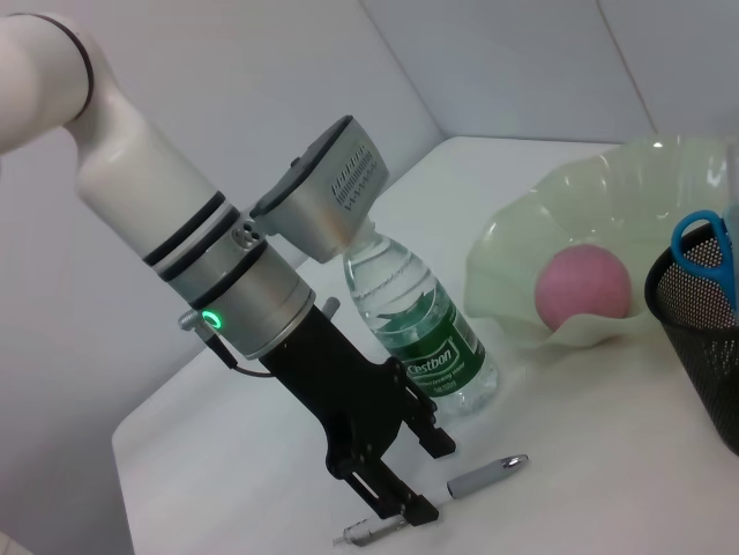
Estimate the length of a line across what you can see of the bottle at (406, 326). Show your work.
True size ≈ 5.7 cm
Edges: (384, 345), (447, 295)
Size in pixels = sqrt((447 - 384)^2 + (345 - 295)^2) = 80 px
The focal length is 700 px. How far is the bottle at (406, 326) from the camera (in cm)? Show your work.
Distance from the camera = focal length * true size / size in pixels = 700 * 5.7 / 80 = 49.9 cm
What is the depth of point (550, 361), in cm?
51.1
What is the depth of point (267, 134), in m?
0.892
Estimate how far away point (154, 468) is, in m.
0.727
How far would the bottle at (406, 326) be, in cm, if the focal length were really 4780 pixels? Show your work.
Distance from the camera = focal length * true size / size in pixels = 4780 * 5.7 / 80 = 340.6 cm
